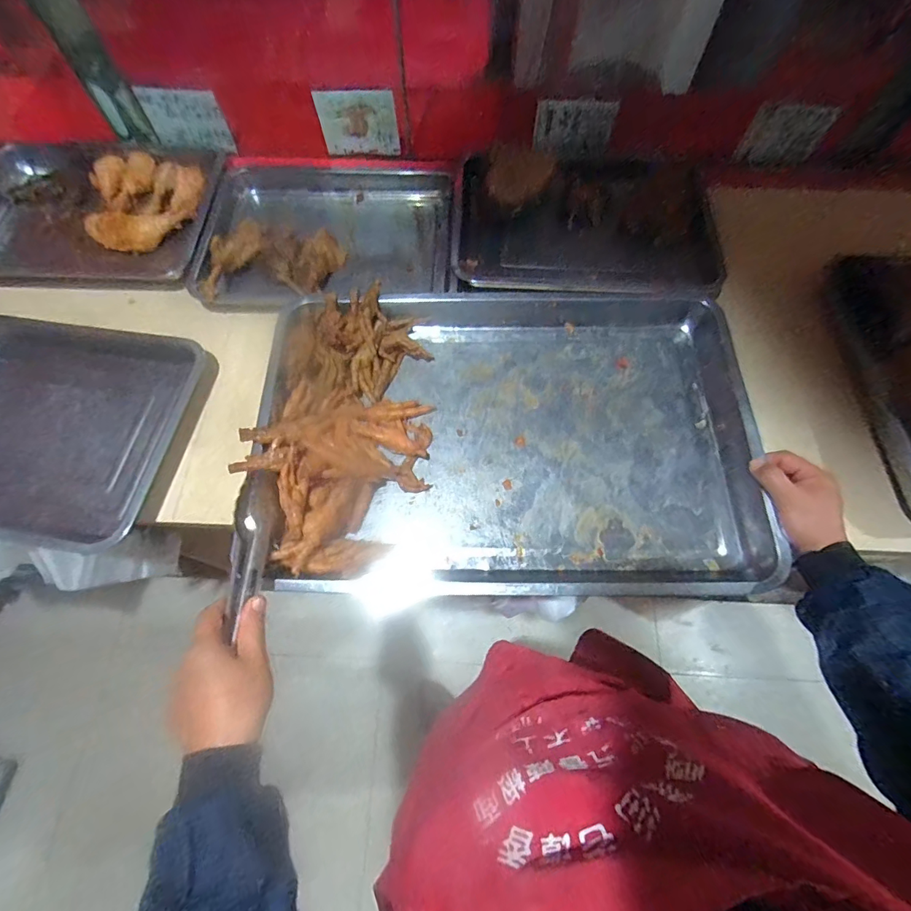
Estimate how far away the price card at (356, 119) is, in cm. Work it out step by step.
Edges: (319, 123), (397, 123)
True span ~ 12.5 cm
Span in the image = 397 - 319 = 78 px
Focal length ~ 450 px
Distance from the camera = focal length * true span / span in the image = 450 * 12.5 / 78 = 72.1 cm
